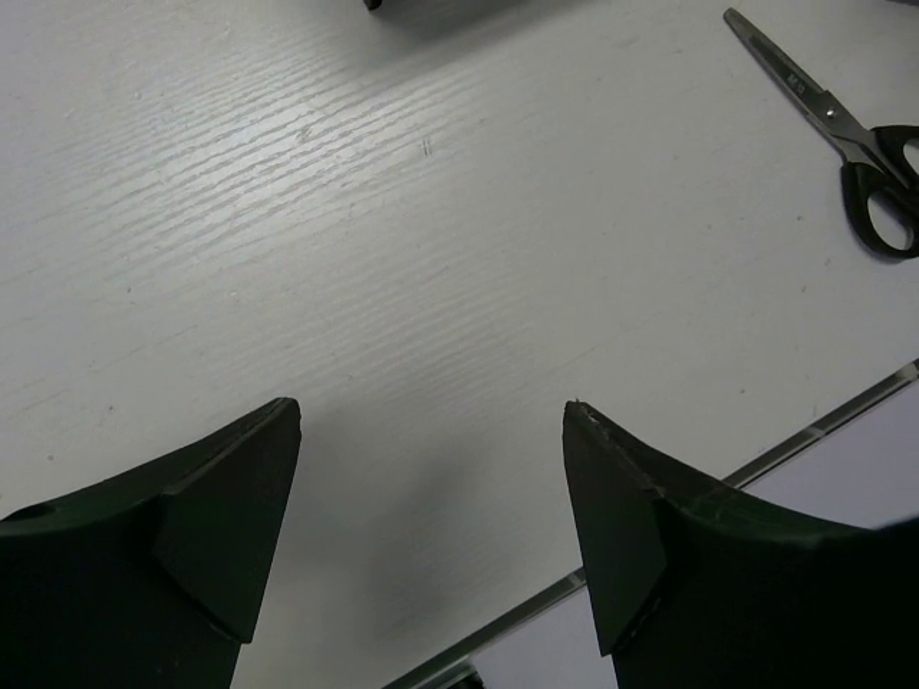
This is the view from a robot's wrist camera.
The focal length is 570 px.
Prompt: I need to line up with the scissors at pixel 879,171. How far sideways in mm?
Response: 218 to the right

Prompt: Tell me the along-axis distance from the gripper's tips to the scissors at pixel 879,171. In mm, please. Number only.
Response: 163

